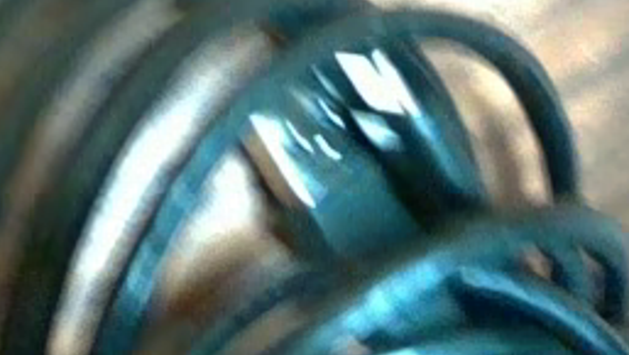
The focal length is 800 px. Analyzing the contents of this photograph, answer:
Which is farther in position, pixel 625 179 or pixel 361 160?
pixel 625 179

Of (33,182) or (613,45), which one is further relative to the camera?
(613,45)

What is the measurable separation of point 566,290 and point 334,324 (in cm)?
4.0

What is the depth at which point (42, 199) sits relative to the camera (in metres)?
0.09

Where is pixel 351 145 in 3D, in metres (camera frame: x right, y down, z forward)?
(0.004, -0.004, 0.102)

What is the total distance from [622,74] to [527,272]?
0.04 m

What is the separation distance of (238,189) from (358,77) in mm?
20

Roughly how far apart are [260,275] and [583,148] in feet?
0.18

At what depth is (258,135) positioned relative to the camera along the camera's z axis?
99mm

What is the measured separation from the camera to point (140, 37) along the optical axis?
0.09 m

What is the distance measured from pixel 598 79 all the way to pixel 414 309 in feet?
0.16

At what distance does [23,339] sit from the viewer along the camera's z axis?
0.268 ft

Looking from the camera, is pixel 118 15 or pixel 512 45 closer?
pixel 118 15

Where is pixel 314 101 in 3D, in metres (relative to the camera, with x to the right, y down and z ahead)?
(0.000, -0.009, 0.100)

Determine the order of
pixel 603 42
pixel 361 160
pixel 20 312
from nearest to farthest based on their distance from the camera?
pixel 20 312, pixel 361 160, pixel 603 42

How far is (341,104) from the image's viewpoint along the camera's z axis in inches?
3.95

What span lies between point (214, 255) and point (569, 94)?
2.34 inches

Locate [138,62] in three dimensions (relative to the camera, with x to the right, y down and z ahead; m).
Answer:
(-0.020, -0.013, 0.088)

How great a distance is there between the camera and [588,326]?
4.31 inches

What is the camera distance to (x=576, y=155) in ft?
0.40

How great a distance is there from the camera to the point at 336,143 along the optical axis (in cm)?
10.1

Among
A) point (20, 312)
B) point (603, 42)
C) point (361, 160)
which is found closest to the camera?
point (20, 312)

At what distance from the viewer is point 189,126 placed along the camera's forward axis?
0.10m
